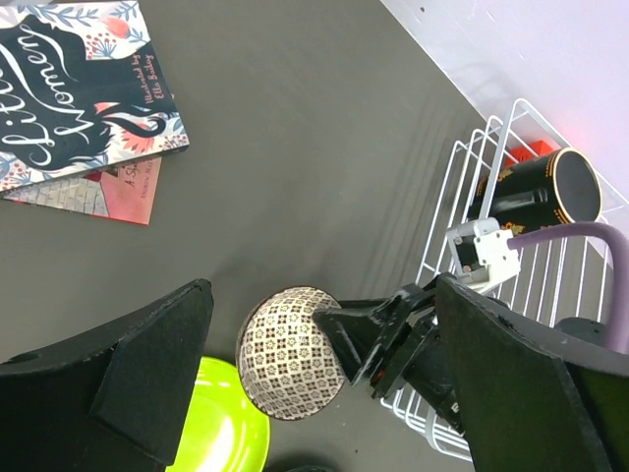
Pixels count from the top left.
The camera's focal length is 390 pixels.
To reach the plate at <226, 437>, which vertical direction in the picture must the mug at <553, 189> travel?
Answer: down
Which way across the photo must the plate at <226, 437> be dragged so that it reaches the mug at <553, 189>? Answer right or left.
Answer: right
